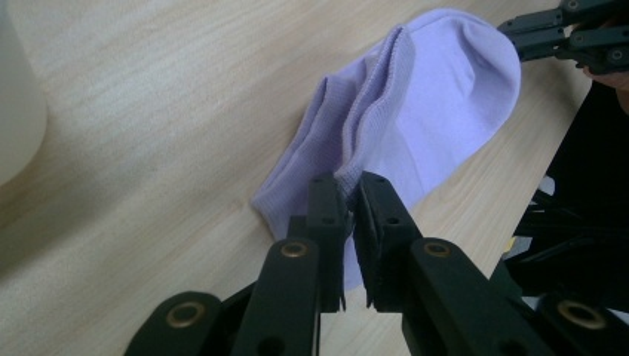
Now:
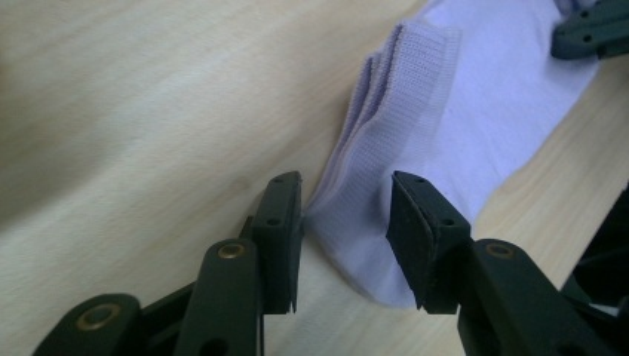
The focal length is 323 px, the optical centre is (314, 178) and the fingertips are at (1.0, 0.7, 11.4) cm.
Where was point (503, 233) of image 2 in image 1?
[444, 234]
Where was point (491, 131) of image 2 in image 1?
[417, 152]
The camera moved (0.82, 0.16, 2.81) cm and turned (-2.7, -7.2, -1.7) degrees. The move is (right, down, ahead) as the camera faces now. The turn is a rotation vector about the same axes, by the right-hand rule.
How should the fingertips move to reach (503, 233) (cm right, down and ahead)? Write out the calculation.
Same point in image 1: (444, 234)
Lens distortion: small, but the point shifts too little to triangulate reliably
Depth by eye ≈ 15.6 cm
Right of the camera = (x − centre x) × depth ÷ focal length = (503 − 314) × 15.6 ÷ 323 = 9.1 cm
Down from the camera = (y − centre y) × depth ÷ focal length = (233 − 178) × 15.6 ÷ 323 = 2.7 cm
From the fingertips = (right, down, depth) − fingertips = (9.1, 2.7, 15.6) − (1.0, 0.7, 11.4) = (8.1, 2.0, 4.2) cm
Is that point where the fingertips would close? no
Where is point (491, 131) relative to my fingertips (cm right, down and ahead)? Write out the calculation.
Same point in image 1: (417, 152)
Lens distortion: small, but the point shifts too little to triangulate reliably
Depth by eye ≈ 14.3 cm
Right of the camera = (x − centre x) × depth ÷ focal length = (491 − 314) × 14.3 ÷ 323 = 7.8 cm
Down from the camera = (y − centre y) × depth ÷ focal length = (131 − 178) × 14.3 ÷ 323 = -2.1 cm
From the fingertips = (right, down, depth) − fingertips = (7.8, -2.1, 14.3) − (1.0, 0.7, 11.4) = (6.8, -2.8, 2.9) cm
Is that point where the fingertips would close? no
